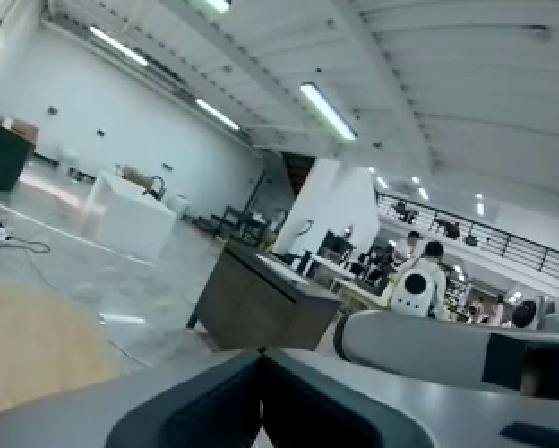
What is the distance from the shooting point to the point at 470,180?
3.50 metres

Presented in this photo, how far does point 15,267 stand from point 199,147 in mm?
4505

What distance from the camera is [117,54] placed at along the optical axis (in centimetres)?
410.4

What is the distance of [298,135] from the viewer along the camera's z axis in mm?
5414

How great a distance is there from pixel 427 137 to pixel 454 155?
1.588 ft

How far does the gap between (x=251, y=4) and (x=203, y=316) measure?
297.6 cm

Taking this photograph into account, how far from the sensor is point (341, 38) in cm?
232.1

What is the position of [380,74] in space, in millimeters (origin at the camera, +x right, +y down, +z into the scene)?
(999, -1440, 2355)

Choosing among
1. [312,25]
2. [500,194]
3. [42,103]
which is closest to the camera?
[312,25]

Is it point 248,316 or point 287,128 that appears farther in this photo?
point 287,128

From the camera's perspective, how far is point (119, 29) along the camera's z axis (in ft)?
11.35

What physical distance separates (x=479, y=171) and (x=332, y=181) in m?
2.43

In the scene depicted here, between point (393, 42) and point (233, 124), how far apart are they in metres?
3.75

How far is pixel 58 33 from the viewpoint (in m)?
3.43

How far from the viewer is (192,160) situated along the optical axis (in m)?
5.40

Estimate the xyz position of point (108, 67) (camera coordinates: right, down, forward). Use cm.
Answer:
(-326.2, -301.6, 417.4)

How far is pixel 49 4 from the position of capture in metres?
2.94

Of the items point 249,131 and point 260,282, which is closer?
point 260,282

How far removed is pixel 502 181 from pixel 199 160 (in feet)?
17.47

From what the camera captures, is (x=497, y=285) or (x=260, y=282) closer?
(x=260, y=282)

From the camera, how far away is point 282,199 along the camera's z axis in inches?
213.07

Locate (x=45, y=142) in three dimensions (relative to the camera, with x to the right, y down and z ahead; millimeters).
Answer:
(-4484, -1546, 4045)

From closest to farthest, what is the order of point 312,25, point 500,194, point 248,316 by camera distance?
point 248,316 < point 312,25 < point 500,194
